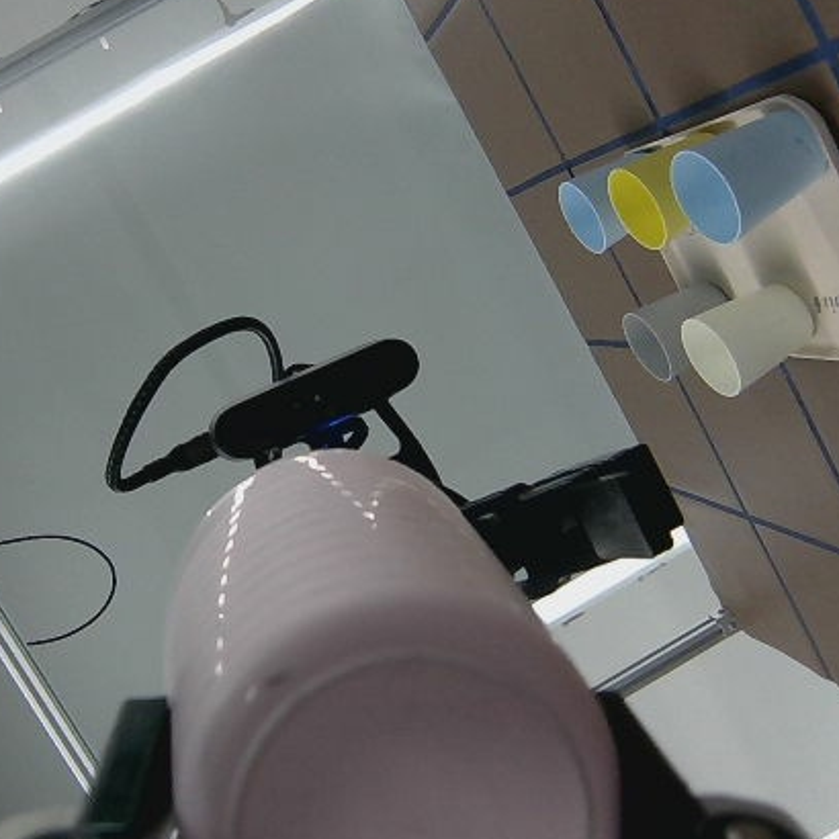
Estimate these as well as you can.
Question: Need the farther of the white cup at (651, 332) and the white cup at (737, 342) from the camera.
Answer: The white cup at (651, 332).

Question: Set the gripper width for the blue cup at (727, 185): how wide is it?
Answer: 6.5 centimeters.

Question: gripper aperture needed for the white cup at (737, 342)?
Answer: 6.4 centimeters.

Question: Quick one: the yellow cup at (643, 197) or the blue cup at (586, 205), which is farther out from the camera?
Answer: The blue cup.

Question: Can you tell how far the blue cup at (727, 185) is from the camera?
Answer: 65.1 centimeters.

